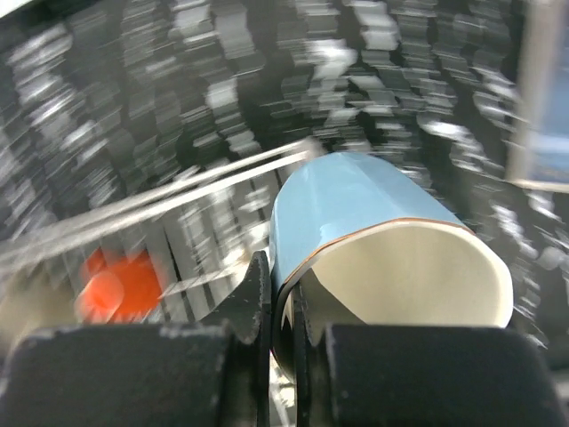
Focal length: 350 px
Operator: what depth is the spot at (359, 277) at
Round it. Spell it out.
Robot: Seventeen centimetres
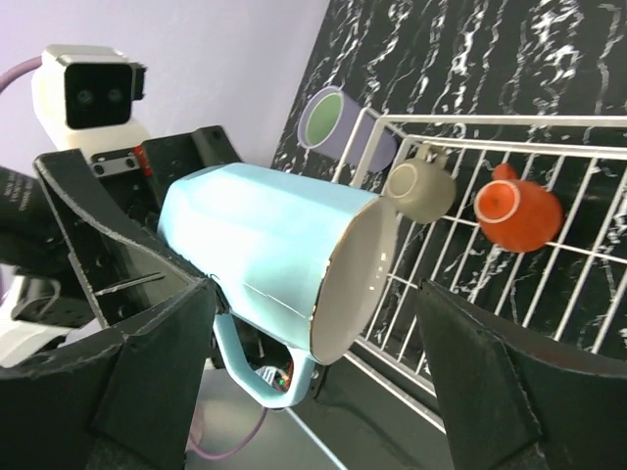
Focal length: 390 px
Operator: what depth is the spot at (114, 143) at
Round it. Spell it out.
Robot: Twenty-five centimetres
